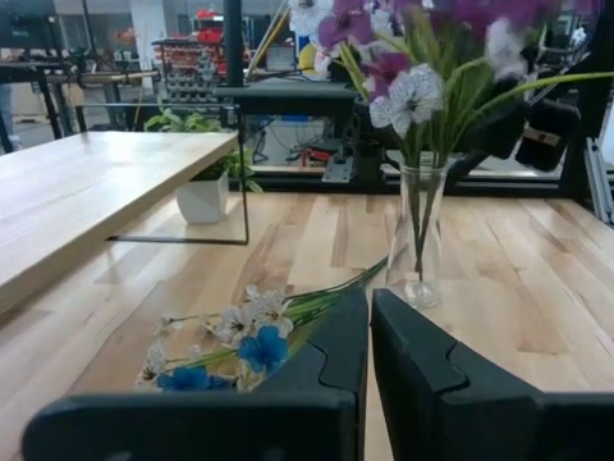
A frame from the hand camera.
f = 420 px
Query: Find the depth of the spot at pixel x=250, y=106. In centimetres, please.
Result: 116.3 centimetres from the camera.
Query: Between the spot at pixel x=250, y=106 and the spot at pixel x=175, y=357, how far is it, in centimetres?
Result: It's about 92.3 centimetres.
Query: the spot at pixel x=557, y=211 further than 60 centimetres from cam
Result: Yep
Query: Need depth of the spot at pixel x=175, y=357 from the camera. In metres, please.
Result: It's roughly 0.360 metres from the lens.
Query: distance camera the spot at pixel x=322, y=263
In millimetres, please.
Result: It's 523 millimetres away.
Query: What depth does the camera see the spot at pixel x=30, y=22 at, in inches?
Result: 130.4 inches from the camera.
